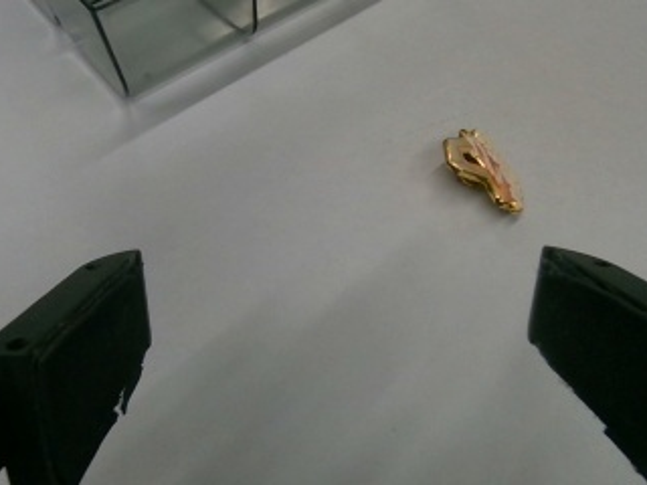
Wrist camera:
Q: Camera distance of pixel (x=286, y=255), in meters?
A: 0.146
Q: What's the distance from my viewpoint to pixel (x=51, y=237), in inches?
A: 5.6
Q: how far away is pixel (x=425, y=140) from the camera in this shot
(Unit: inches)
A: 6.8
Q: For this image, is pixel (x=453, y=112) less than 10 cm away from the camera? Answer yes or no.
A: no
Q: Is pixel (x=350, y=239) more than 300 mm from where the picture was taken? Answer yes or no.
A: no
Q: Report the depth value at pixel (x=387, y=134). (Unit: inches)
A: 6.8
